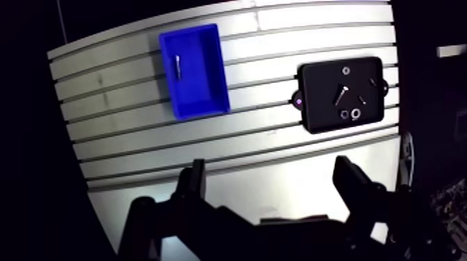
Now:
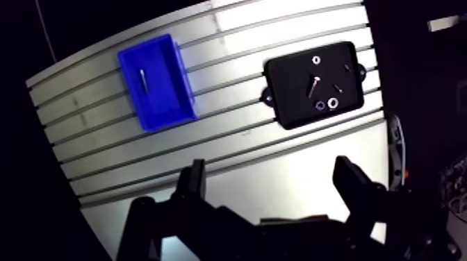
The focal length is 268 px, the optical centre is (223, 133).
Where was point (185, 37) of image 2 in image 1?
[225, 30]
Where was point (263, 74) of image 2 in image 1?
[295, 77]
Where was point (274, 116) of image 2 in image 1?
[300, 119]
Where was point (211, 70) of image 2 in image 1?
[247, 66]
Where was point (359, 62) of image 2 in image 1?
[384, 78]
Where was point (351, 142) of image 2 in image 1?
[367, 153]
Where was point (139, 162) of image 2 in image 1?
[159, 150]
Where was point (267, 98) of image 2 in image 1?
[297, 101]
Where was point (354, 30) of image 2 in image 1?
[382, 47]
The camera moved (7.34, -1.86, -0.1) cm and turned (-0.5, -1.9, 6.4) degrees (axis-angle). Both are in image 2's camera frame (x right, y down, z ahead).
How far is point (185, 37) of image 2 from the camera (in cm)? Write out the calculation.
Match in image 1: (225, 30)
Lens distortion: too large to triangulate
Depth by eye ≈ 49.7 cm
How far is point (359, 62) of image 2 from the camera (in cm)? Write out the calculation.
Match in image 1: (384, 78)
Lens distortion: too large to triangulate
Depth by eye ≈ 52.0 cm
